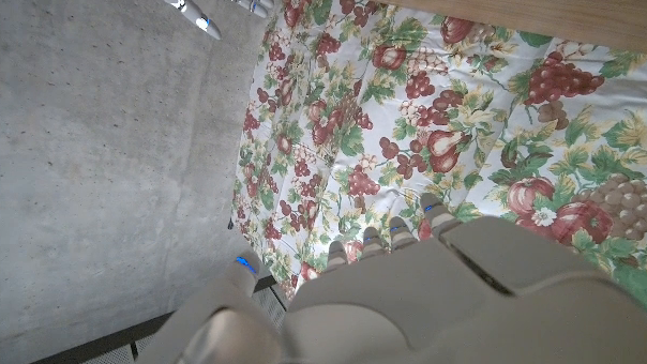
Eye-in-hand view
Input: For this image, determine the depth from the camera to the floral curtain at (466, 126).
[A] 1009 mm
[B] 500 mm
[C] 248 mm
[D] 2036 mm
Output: B
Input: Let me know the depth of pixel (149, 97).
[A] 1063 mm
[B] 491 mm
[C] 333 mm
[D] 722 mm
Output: D
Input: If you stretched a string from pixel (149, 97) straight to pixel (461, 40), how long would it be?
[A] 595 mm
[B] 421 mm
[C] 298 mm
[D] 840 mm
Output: D
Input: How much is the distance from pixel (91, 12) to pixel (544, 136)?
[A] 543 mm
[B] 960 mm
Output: B
